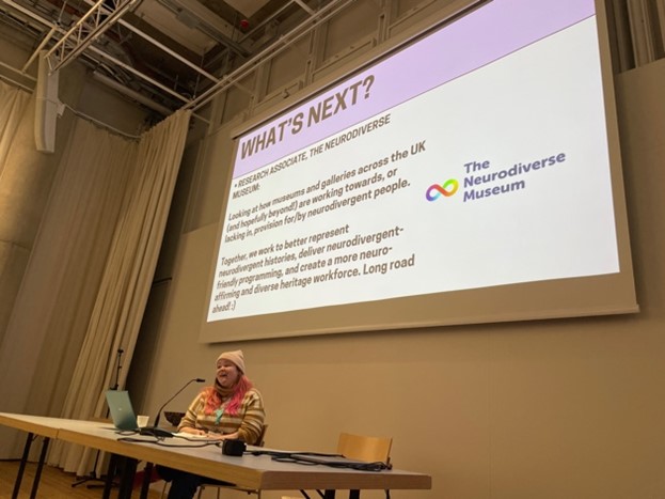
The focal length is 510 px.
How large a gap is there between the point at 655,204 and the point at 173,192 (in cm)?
448

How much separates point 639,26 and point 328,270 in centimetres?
201

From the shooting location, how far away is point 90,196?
5605 mm

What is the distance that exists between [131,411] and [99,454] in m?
3.06

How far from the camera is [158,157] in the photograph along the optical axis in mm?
5523

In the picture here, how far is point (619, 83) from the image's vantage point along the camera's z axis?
234 centimetres

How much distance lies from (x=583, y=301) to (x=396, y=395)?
1089mm

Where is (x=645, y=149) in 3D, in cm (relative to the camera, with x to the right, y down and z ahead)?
(132, -42, 218)

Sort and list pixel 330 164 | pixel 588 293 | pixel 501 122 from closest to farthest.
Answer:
1. pixel 588 293
2. pixel 501 122
3. pixel 330 164

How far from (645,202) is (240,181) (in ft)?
9.73

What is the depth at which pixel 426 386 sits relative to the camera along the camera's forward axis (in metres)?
2.60

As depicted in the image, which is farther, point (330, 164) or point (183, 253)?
point (183, 253)

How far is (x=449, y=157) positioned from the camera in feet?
8.64

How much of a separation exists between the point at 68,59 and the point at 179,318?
268cm

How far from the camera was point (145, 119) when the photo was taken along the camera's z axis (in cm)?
634

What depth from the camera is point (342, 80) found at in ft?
12.0

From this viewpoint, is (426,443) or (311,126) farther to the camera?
(311,126)

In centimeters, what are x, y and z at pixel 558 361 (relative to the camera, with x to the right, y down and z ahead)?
(96, 47, 218)

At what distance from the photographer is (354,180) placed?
10.3 ft

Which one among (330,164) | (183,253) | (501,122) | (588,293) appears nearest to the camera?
(588,293)

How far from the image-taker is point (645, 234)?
81.7 inches

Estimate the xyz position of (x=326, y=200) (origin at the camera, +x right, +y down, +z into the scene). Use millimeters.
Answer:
(-41, -313, 3279)

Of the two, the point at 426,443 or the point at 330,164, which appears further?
the point at 330,164
